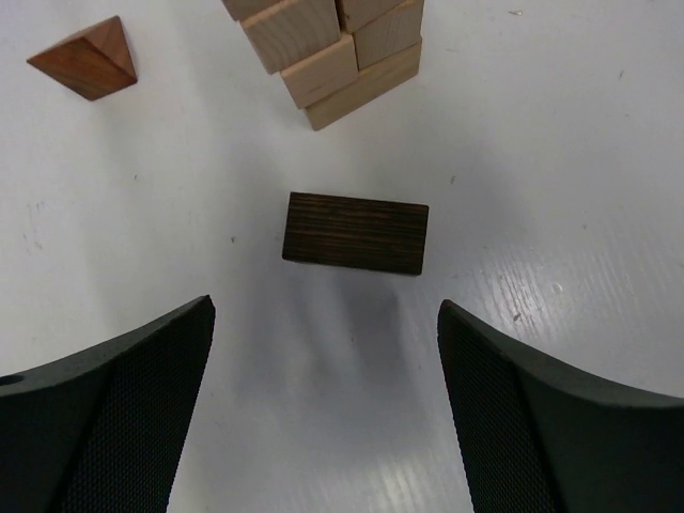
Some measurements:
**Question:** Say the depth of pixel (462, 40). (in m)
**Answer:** I'd estimate 0.207m.

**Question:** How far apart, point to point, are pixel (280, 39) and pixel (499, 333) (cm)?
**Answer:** My estimate is 11.4cm.

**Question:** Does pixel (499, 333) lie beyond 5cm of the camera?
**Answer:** Yep

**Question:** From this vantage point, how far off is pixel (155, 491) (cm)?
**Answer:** Pixel (155, 491) sits about 10.7cm away.

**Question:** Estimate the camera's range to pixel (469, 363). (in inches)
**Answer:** Depth: 4.5in.

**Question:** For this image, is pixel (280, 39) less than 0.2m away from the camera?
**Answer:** Yep

